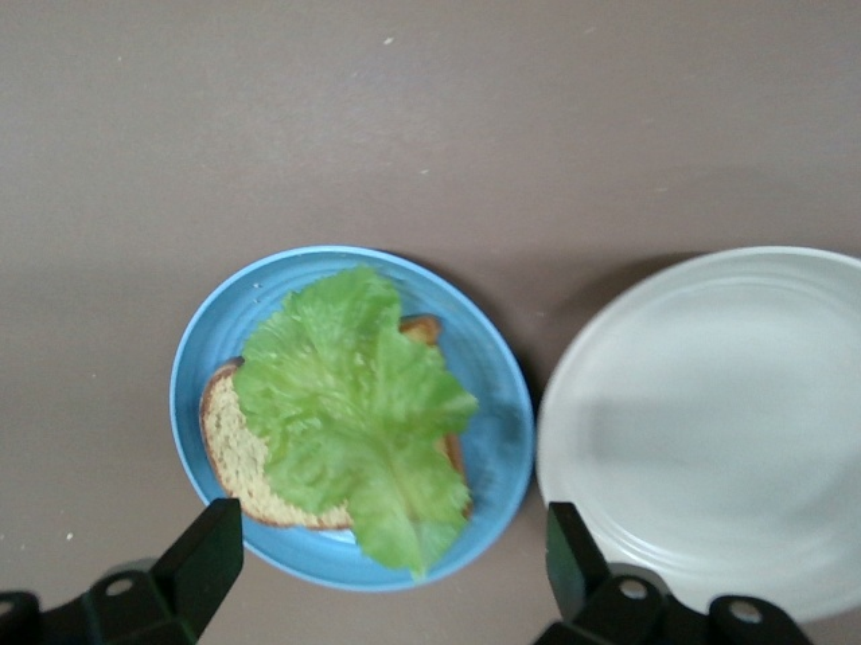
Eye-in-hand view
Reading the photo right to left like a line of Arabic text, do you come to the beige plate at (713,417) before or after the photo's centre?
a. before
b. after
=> a
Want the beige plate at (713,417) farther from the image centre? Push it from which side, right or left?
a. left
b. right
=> a
